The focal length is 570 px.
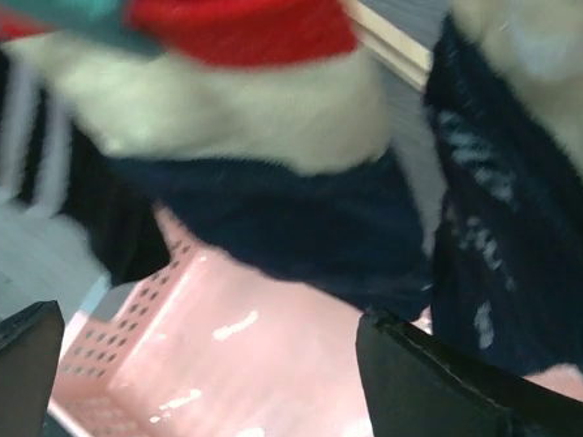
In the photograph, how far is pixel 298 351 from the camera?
16.50 inches

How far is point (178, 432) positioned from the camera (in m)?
0.416

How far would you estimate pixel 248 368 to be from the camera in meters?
0.422

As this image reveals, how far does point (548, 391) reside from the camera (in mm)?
92

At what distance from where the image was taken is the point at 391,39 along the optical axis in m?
0.445

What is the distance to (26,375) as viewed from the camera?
0.115m

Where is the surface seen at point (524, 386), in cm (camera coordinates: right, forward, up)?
(3.7, 9.4, -2.7)

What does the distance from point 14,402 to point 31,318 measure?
20 millimetres

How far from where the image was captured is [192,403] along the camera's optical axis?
422 millimetres

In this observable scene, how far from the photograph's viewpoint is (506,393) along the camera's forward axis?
88mm

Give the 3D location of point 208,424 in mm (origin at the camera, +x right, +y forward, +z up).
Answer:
(-63, 415, -156)

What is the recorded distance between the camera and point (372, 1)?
1.615ft

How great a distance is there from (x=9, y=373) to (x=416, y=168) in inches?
14.80

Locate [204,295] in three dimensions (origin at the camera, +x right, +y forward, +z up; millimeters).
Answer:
(-71, 446, -62)

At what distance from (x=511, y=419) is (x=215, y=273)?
384mm
